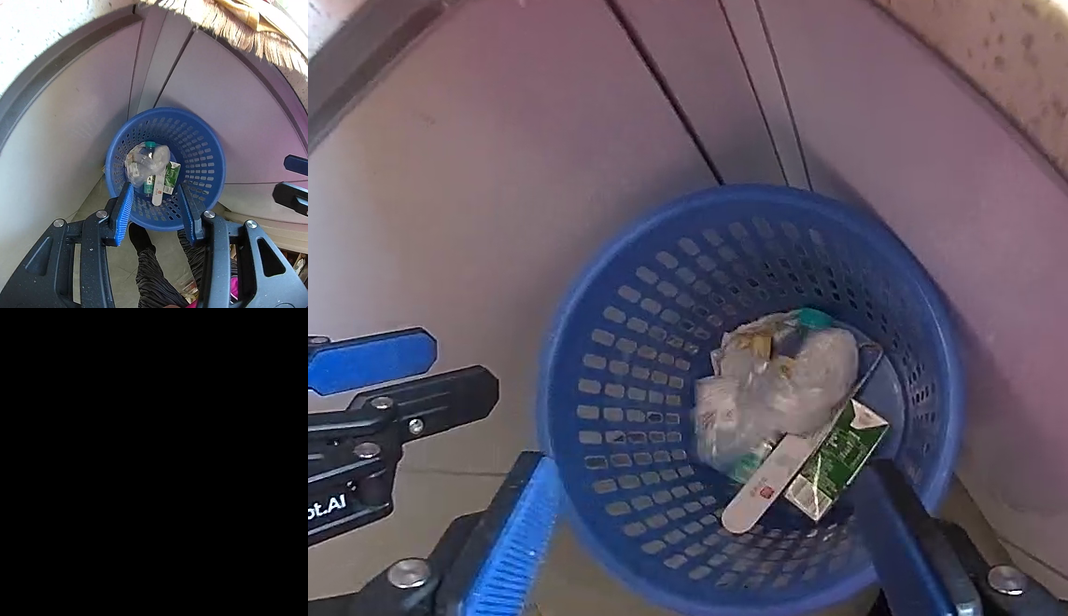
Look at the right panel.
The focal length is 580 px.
Operator: Could you tell me how far apart the green carton seen at x=842, y=456 and the white stick seen at x=762, y=489 really are in cm? Return JSON.
Robot: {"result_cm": 6.3}
Operator: I need the actual distance from the spot at pixel x=635, y=225 to the spot at pixel x=708, y=352, not the on-screen one. (in cm) Return JSON.
Robot: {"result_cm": 16.9}
Operator: What is the distance between the camera and the spot at pixel x=856, y=383 in cm? Return JSON.
Robot: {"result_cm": 42.7}
